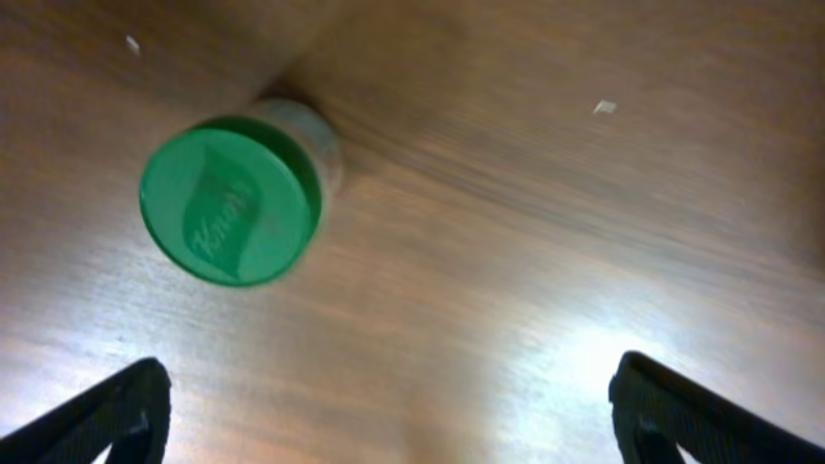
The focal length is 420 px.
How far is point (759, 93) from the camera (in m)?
0.219
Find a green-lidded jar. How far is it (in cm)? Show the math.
Position in the image: (241, 181)
Edges: (220, 117), (273, 278)
Apparent size = sqrt((273 - 220)**2 + (278 - 117)**2) = 169 px
True size ~ 6.5 cm
Depth = focal length * true size / apparent size = 420 * 6.5 / 169 = 16.2 cm
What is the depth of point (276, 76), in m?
0.220
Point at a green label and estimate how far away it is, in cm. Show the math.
Position in the image: (222, 213)
Edges: (189, 201), (254, 223)
Apparent size = sqrt((254 - 189)**2 + (223 - 201)**2) = 69 px
True size ~ 2.5 cm
Depth = focal length * true size / apparent size = 420 * 2.5 / 69 = 15.2 cm
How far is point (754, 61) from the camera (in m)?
0.212
